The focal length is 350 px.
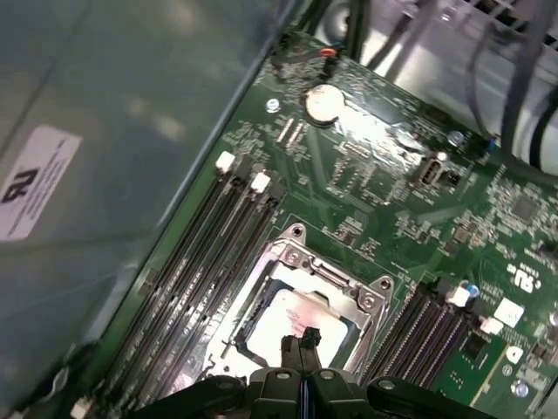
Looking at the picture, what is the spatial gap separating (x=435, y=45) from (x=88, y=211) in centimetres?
20.4

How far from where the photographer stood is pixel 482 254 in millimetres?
189

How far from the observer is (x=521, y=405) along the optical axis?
189 mm

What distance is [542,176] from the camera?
0.18m

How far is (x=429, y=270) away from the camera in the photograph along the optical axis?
7.46 inches

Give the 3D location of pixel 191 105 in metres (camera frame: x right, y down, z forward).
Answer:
(-0.036, -0.045, 0.141)

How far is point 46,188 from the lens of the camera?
0.282 ft

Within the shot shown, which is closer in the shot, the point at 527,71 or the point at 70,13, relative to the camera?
the point at 70,13

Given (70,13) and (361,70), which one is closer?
(70,13)

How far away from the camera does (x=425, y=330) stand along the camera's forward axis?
185 mm

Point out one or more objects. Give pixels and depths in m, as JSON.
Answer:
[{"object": "socket", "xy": [292, 255], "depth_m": 0.185}, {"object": "cpu", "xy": [288, 317], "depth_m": 0.183}]

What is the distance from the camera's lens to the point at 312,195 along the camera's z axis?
7.49 inches

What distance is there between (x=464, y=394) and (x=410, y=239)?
78 mm

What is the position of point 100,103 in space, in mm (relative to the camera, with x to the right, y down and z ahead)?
(-45, -28, 87)

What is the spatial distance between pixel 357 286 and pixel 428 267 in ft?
0.14

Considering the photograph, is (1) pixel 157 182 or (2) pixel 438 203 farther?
(2) pixel 438 203

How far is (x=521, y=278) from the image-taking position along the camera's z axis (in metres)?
0.19

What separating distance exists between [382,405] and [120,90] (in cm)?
11.6
